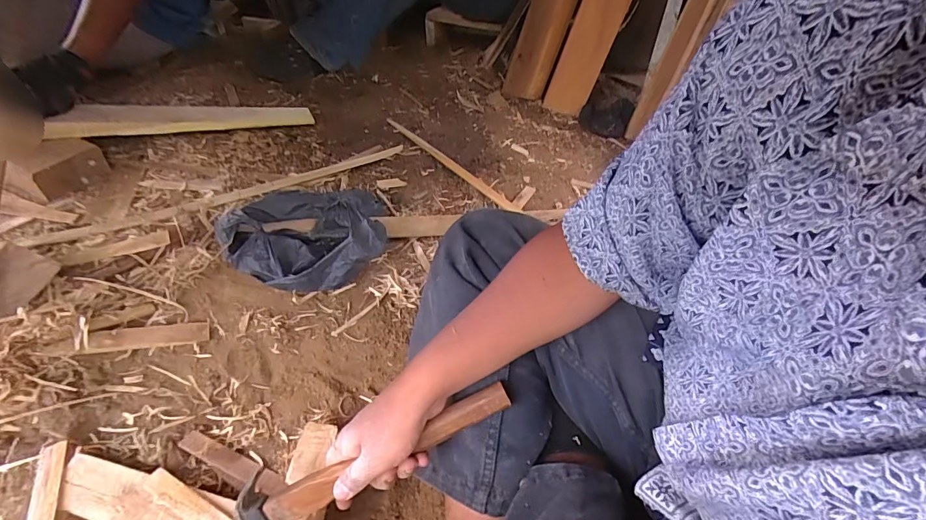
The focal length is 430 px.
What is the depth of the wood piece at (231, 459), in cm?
50.1
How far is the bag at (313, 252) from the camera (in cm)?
74.3
